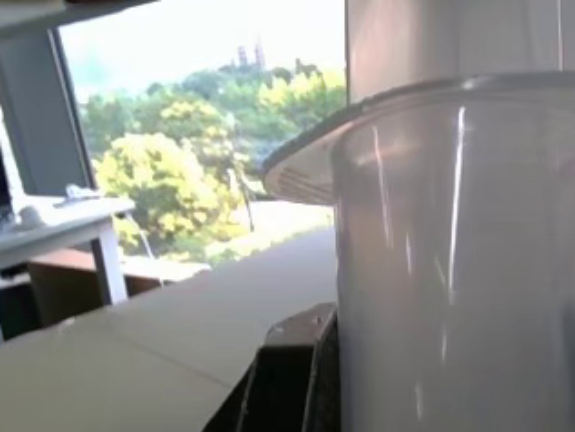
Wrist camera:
Query: How far away does the syringe @ (x=465, y=327) sit from the point where this was shot?
Result: about 3.0 inches
Query: Tell me how far into the scene the point at (x=436, y=411) sits, measured from the camera.
Result: about 2.9 inches
Query: distance from camera to the point at (x=476, y=255)?
Result: about 3.0 inches
Query: I'd like the distance from the camera to the point at (x=546, y=240).
Result: about 3.0 inches
Query: Say the depth of the point at (x=347, y=431).
Result: about 3.2 inches
Query: How far away does the point at (x=476, y=340) sit from the point where this was shot?
Result: about 2.9 inches
Query: What's the straight distance from the syringe @ (x=465, y=327) over to the point at (x=546, y=240)?
Result: about 0.5 inches
Query: In this image, is the point at (x=398, y=49) over 5 inches away from the camera? Reply YES or NO.
Result: NO
